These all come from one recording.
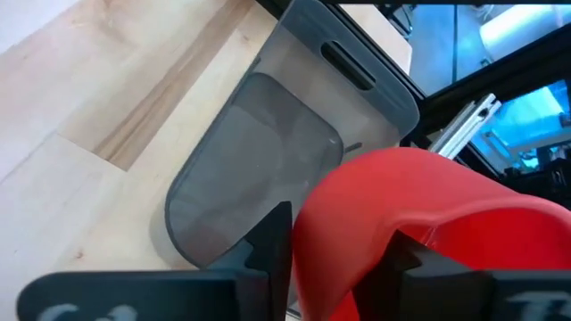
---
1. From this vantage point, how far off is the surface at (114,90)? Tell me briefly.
Looks like 18.7 cm.
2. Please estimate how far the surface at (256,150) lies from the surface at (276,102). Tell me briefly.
The distance is about 5.5 cm.
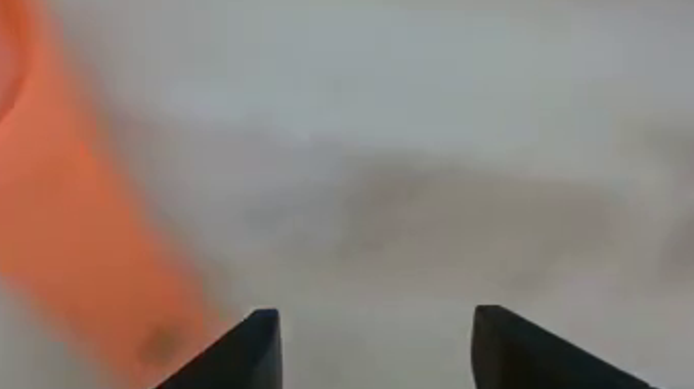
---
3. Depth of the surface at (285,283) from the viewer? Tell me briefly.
Roughly 18.5 cm from the viewpoint.
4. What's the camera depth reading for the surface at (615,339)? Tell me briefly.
It's 20.6 cm away.
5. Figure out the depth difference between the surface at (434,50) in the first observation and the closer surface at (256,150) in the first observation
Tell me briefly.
242.2 cm, approximately.
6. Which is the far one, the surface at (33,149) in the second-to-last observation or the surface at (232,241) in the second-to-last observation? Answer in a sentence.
The surface at (232,241) in the second-to-last observation, it's more distant.
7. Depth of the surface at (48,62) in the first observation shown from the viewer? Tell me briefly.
The depth is 17.0 cm.
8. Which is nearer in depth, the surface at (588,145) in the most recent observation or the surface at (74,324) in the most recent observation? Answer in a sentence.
The surface at (74,324) in the most recent observation sits closer.
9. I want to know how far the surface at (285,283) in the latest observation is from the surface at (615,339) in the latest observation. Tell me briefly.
Estimated: 10.4 cm.
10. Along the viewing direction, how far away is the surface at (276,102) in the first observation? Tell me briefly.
Its depth is about 26.4 cm.
